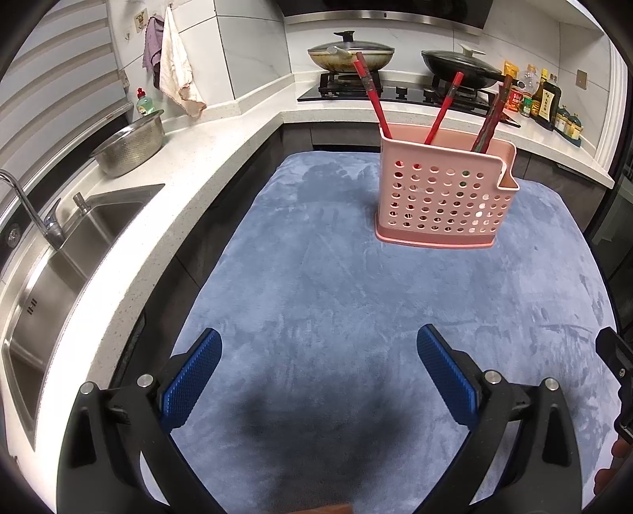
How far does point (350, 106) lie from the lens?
571 millimetres

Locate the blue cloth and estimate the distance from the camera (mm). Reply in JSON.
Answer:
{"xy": [317, 297], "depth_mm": 279}

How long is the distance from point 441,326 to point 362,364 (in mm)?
97

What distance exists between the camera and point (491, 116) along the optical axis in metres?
0.191

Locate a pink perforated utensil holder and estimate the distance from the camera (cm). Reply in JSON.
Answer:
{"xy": [443, 198], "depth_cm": 24.6}

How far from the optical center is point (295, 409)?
0.657 feet

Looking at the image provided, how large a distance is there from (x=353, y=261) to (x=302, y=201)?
0.490 feet

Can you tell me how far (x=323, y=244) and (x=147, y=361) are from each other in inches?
12.15

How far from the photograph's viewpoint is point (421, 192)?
0.817ft

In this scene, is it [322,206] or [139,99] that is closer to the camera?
[322,206]

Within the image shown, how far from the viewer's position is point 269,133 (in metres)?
0.563

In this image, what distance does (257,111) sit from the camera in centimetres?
63.0

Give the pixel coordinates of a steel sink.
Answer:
(59, 269)

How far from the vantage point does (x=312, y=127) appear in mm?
634

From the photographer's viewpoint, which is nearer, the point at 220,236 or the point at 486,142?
the point at 486,142

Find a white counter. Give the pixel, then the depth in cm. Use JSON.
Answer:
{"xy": [166, 190], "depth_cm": 37.3}

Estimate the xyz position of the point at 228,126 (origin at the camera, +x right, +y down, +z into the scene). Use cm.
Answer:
(-24.1, -35.6, 56.6)

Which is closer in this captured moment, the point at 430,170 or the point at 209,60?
the point at 430,170

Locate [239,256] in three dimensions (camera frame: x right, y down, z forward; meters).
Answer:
(-0.109, -0.001, 0.332)

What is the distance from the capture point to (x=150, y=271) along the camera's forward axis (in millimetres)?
270

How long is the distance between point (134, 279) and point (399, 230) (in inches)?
13.68
